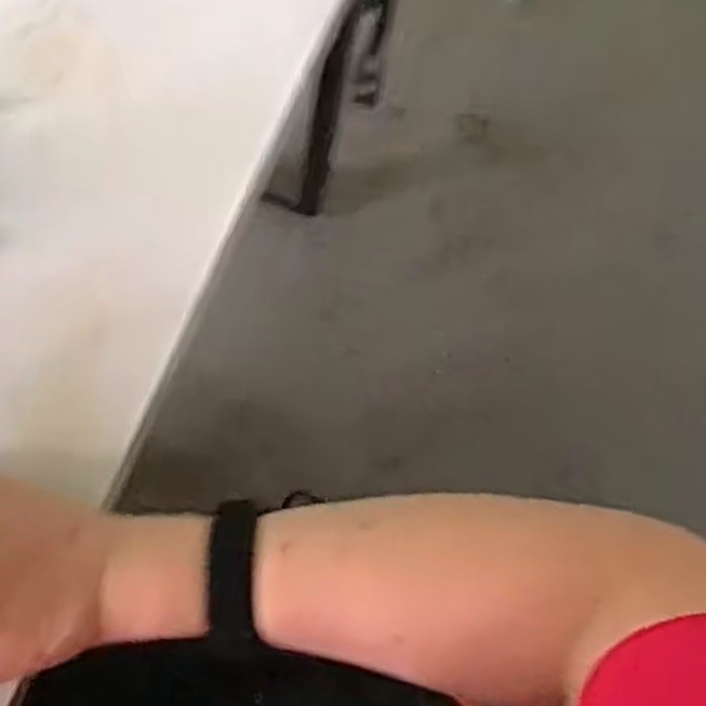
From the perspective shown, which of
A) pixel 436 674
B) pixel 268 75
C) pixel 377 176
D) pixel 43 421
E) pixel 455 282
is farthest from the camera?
pixel 455 282

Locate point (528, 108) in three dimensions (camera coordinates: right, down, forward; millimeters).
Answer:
(318, -455, 1645)

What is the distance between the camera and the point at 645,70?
1617 mm

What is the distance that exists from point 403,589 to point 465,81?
1410mm

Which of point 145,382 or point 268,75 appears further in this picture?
point 268,75

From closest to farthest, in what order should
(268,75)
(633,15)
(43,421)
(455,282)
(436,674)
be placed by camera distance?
(436,674), (43,421), (268,75), (455,282), (633,15)

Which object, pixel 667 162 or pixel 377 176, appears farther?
pixel 667 162

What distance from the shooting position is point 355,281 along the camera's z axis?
1.302 meters

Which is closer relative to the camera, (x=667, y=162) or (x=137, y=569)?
(x=137, y=569)

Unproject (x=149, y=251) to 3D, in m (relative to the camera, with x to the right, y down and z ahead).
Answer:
(-0.112, -0.056, 0.459)

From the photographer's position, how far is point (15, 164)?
468 mm

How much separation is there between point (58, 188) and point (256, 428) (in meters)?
0.725

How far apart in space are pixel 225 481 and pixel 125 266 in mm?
719

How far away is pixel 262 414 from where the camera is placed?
116.1cm

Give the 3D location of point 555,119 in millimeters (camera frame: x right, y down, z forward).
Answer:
(367, -433, 1644)

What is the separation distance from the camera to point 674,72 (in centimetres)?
160.1

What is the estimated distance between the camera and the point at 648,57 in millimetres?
1610

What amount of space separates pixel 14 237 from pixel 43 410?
0.326ft

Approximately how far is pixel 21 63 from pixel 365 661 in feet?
1.254

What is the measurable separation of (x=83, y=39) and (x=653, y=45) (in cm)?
134.9

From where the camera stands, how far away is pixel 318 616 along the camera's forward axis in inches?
14.08

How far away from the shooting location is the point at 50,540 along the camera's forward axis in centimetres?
36.1

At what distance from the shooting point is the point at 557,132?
5.405 ft
